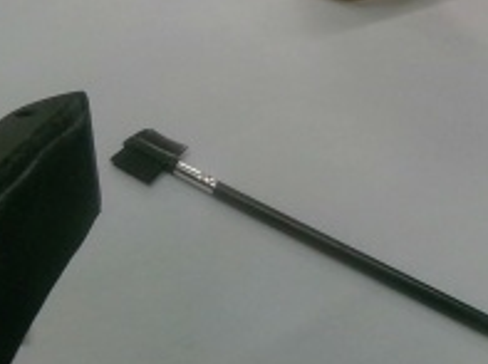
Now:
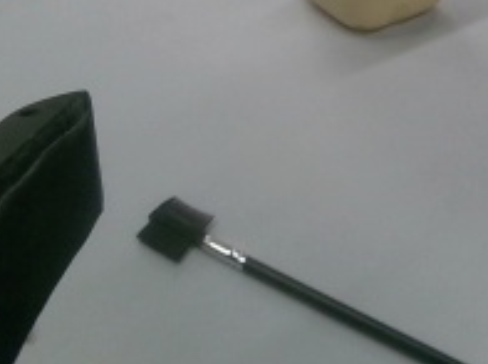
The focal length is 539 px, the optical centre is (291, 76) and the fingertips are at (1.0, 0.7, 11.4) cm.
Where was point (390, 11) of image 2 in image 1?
out of view
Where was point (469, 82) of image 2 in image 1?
[445, 49]
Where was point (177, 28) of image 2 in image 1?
out of view
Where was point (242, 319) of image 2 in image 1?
[210, 236]
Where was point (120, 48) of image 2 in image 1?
[105, 0]
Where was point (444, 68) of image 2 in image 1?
[422, 35]
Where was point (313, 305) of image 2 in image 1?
[283, 229]
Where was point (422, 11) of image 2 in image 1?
out of view
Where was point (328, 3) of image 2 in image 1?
out of view
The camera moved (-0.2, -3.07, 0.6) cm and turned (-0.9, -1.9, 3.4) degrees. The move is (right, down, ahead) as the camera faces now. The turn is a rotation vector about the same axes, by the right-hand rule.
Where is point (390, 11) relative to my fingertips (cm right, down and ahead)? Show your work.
In image 1: out of view, so can't triangulate
Depth by eye ≈ 34.2 cm
Right of the camera = (x − centre x) × depth ÷ focal length = (390 − 291) × 34.2 ÷ 539 = 6.3 cm
Down from the camera = (y − centre y) × depth ÷ focal length = (11 − 76) × 34.2 ÷ 539 = -4.1 cm
From the fingertips = (right, down, depth) − fingertips = (6.3, -4.1, 34.2) − (1.0, 0.7, 11.4) = (5.3, -4.8, 22.8) cm
Between the fingers? no
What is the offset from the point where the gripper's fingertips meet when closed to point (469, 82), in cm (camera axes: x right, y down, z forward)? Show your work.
In image 1: (445, 49)
Lens distortion: small
Without the rotation = (445, 49) rotated by (0.9, 1.9, -3.4) degrees = (463, 30)
Shift in y = 30 − 82 = -52 px
Pixels from centre = 30 − 76 = -46 px
Depth = (focal length × move down − pixels from centre × move ahead) ÷ shift = (539 × (-3.07) − (-46) × 0.6) ÷ (-52) = (-1654.73 − (-27.6)) ÷ (-52) = -1627.13 ÷ (-52) = 31.3 cm
Right of the camera = (x − centre x) × depth ÷ focal length = (469 − 291) × 31.3 ÷ 539 = 10.3 cm
Down from the camera = (y − centre y) × depth ÷ focal length = (82 − 76) × 31.3 ÷ 539 = 0.3 cm
From the fingertips = (right, down, depth) − fingertips = (10.3, 0.3, 31.3) − (1.0, 0.7, 11.4) = (9.3, -0.4, 19.9) cm
Between the fingers? no
